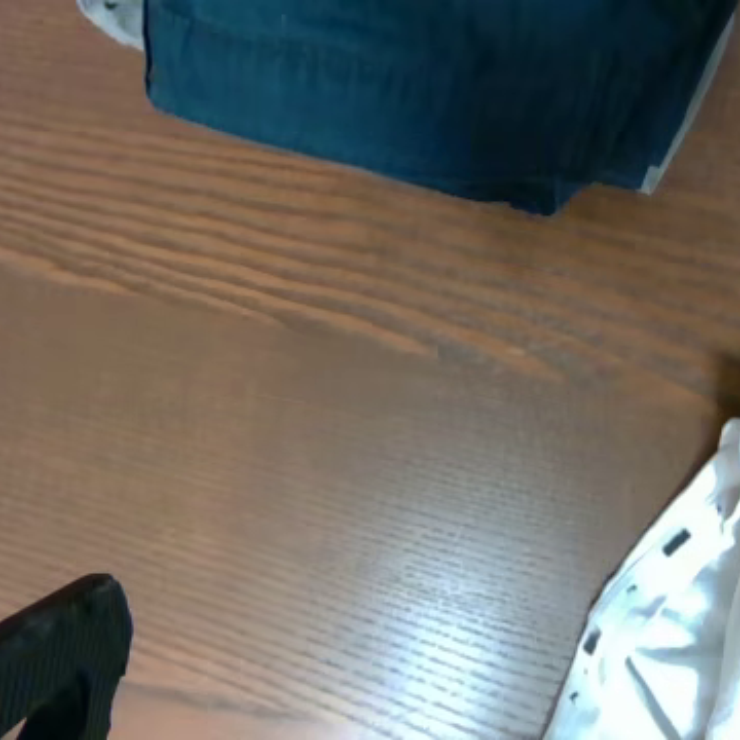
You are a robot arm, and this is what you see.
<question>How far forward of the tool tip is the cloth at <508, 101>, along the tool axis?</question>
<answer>~18.9cm</answer>
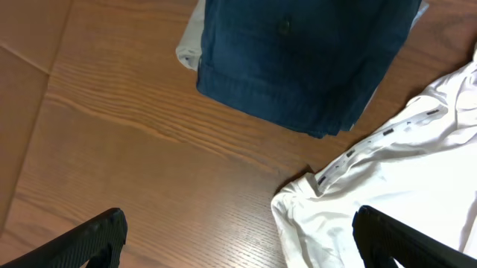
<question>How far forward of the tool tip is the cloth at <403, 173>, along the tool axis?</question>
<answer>~18.6cm</answer>
